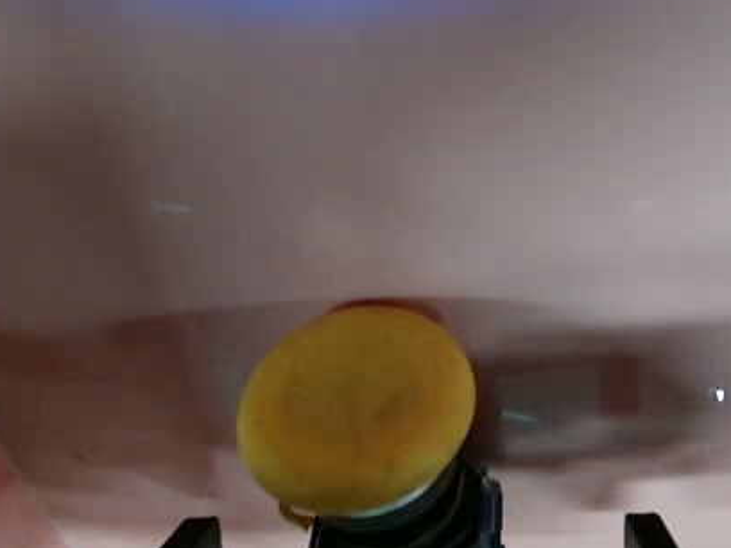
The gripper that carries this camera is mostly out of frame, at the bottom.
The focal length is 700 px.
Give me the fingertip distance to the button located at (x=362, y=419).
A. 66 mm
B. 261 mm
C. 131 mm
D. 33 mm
A
